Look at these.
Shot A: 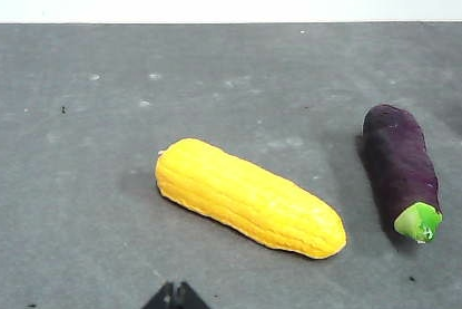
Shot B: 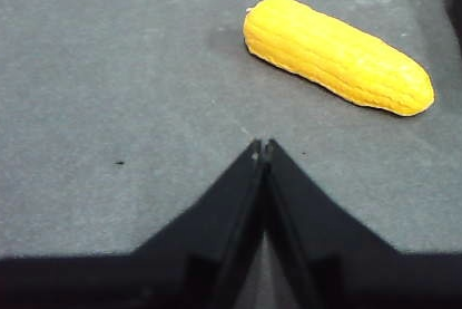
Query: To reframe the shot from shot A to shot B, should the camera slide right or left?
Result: Left
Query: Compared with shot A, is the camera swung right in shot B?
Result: No
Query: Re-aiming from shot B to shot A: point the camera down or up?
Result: Up
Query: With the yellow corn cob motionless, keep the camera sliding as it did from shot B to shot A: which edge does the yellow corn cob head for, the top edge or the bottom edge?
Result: The bottom edge
